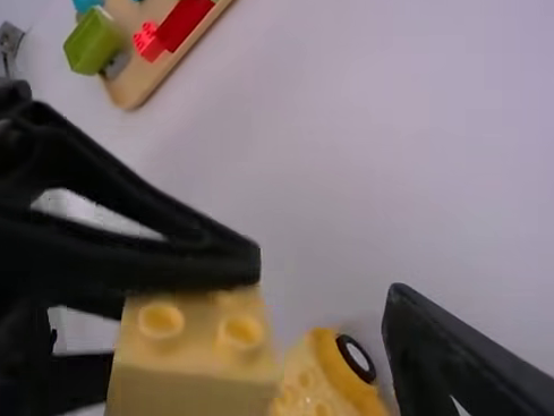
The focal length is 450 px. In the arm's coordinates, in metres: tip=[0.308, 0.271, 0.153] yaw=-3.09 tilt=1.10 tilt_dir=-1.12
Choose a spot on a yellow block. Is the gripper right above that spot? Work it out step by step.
Yellow block: pixel (194, 361)
Going straight down, the gripper lands at: (216, 312)
Gap right in the image: about 0.004 m
Gap up in the image: about -0.010 m
Image right, in the arm's axes = (cos(yaw), sin(yaw)) = (cos(-3.09), sin(-3.09)) = (-0.999, -0.052)
Image up, in the arm's axes = (-sin(yaw), cos(yaw)) = (0.052, -0.999)
Move = gap right * image right + gap up * image up = 0.004 * (-0.999, -0.052) + (-0.010) * (0.052, -0.999) = (-0.005, 0.010) m
New position = tip + move = (0.308, 0.271) + (-0.005, 0.010) = (0.303, 0.281) m
Distance to move = sqrt((-0.005)^2 + 0.010^2) = 0.011 m
Lined up (within 0.02 m)? 0.011 < 0.02, so yes
